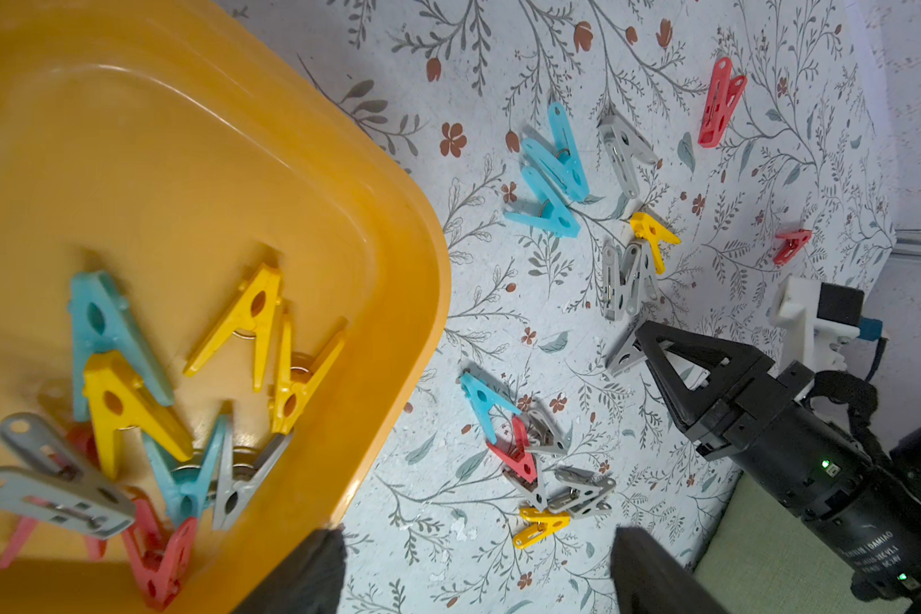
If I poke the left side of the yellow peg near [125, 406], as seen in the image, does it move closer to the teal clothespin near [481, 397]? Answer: yes
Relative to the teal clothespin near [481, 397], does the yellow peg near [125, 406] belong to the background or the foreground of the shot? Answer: the foreground
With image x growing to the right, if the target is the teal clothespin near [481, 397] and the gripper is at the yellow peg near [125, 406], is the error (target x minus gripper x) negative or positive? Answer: positive
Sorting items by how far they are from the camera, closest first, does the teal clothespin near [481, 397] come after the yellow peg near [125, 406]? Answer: yes
